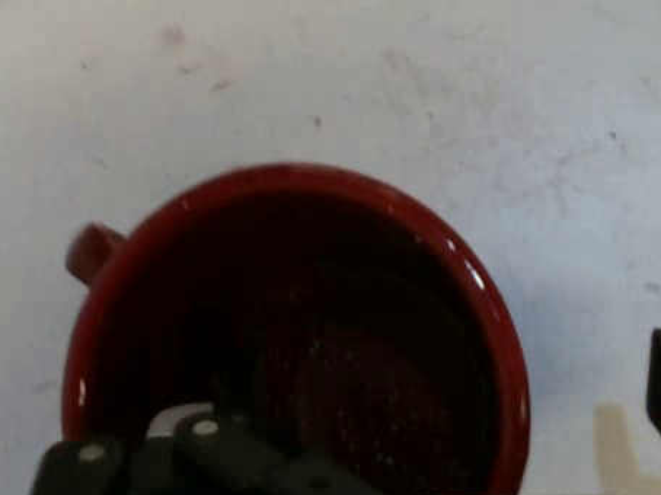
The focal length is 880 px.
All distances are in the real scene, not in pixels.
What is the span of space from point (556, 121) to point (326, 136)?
0.071m

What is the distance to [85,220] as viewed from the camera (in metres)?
0.293

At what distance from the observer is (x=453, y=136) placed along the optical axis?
274 millimetres

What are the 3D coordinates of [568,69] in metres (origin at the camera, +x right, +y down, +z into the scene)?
(0.072, -0.054, 0.271)

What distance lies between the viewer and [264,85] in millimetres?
289

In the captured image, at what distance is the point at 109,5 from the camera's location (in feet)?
1.000

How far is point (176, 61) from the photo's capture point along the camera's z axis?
0.296 meters

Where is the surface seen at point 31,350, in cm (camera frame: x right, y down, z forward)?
(-9.9, 3.4, 28.9)

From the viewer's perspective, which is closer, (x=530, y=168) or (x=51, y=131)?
(x=530, y=168)

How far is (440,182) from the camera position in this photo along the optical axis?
0.273 m

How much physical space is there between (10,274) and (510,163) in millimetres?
168

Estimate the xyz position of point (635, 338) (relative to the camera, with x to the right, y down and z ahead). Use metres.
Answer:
(0.085, 0.025, 0.255)

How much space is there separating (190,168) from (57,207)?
48mm

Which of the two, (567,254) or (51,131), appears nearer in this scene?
(567,254)

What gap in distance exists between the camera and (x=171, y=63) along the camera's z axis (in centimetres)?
29.7

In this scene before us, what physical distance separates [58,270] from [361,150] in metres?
0.109

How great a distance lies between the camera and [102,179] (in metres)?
0.294

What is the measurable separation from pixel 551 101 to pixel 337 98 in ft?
0.217

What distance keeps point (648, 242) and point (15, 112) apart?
21.2 centimetres

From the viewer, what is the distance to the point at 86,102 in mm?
300
